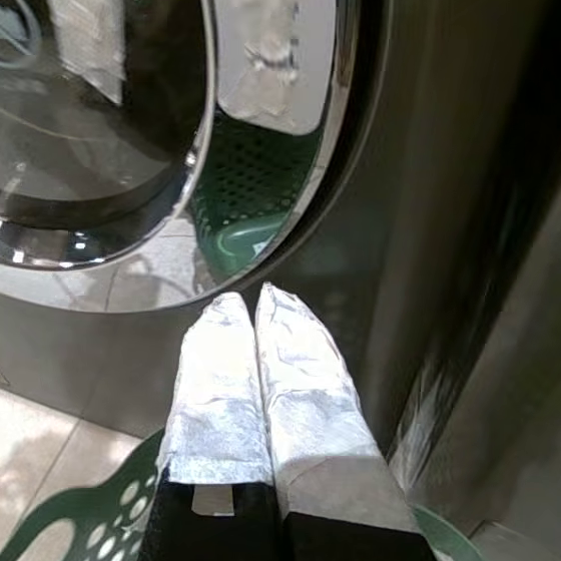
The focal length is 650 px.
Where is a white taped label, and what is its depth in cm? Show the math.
Pixel: (273, 8)
Opposite edges: (218, 55), (333, 55)
Size in the image = 333 - 218 = 115 px
Real size: about 5.2 cm
Distance = focal length * real size / size in the image = 650 * 5.2 / 115 = 29.4 cm
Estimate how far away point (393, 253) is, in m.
0.402
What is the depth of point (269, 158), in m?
0.351
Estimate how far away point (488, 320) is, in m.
0.431
